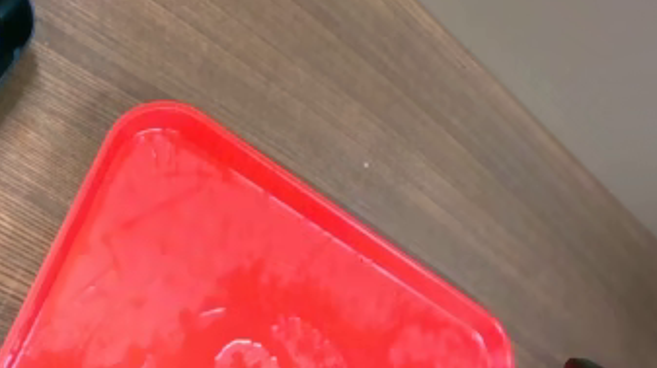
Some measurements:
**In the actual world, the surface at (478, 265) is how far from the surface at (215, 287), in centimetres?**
Around 27.6 centimetres.

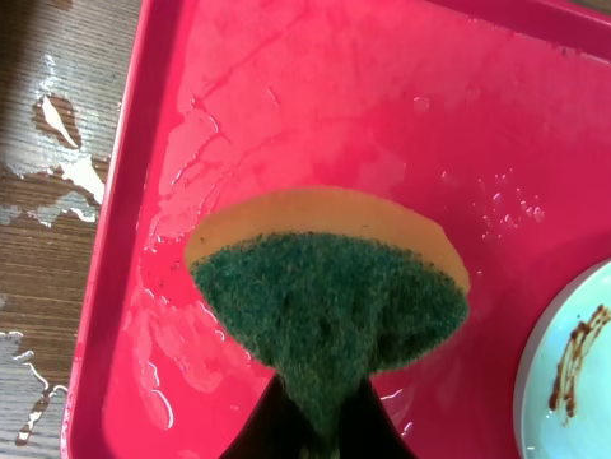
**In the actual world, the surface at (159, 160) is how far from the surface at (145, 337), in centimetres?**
Around 8.7 centimetres.

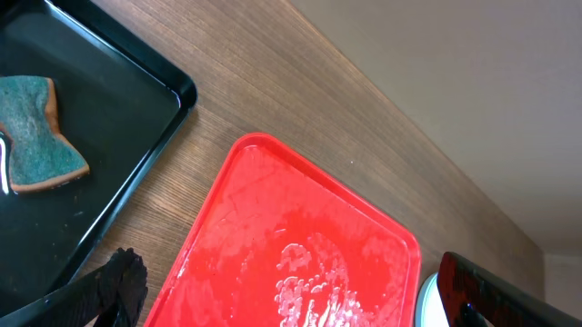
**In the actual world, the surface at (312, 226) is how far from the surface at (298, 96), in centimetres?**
Around 19.5 centimetres.

